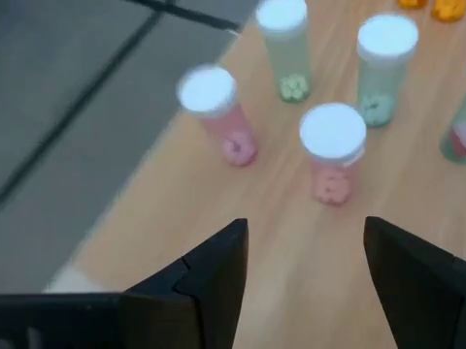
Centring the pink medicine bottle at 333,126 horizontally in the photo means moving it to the left.
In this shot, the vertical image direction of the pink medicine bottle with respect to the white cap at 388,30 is down.
